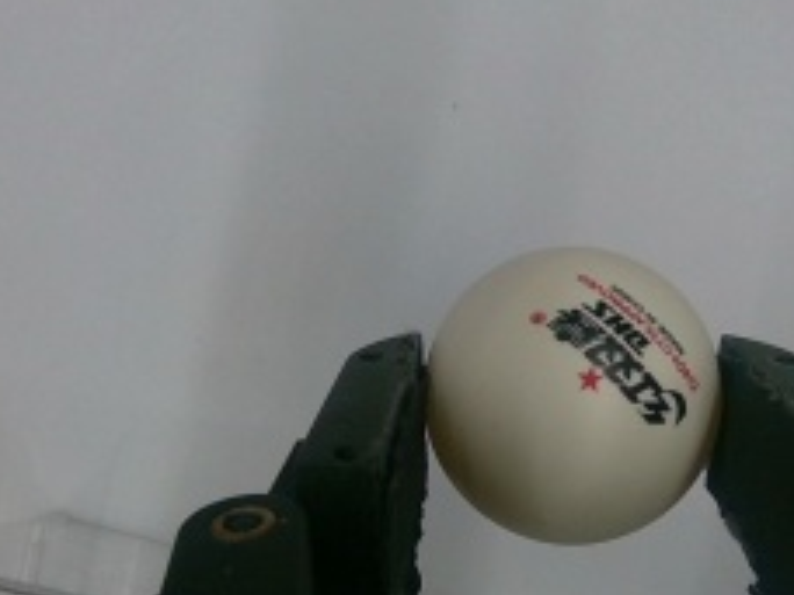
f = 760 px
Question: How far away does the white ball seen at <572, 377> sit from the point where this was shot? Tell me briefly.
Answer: Along the camera's viewing axis, the white ball seen at <572, 377> is 3.2in out.

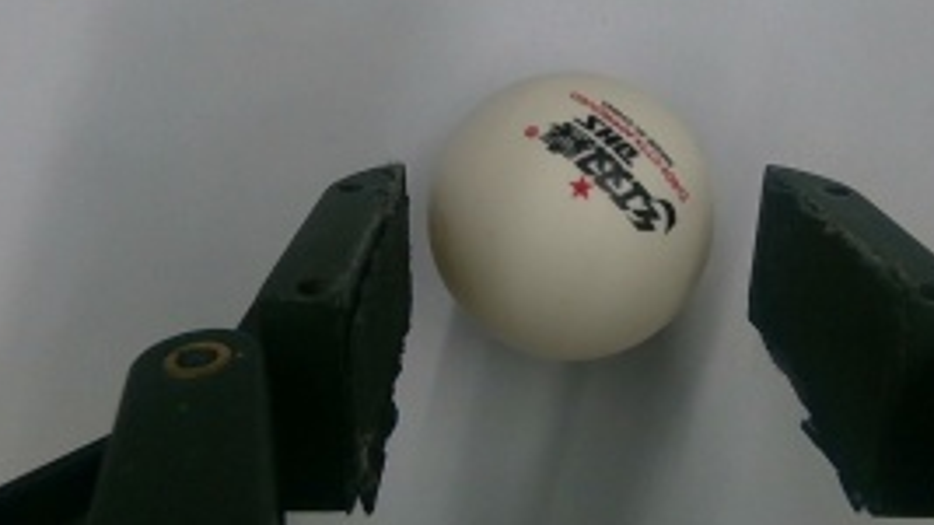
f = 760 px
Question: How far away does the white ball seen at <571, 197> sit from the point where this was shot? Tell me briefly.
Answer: Along the camera's viewing axis, the white ball seen at <571, 197> is 3.3in out.

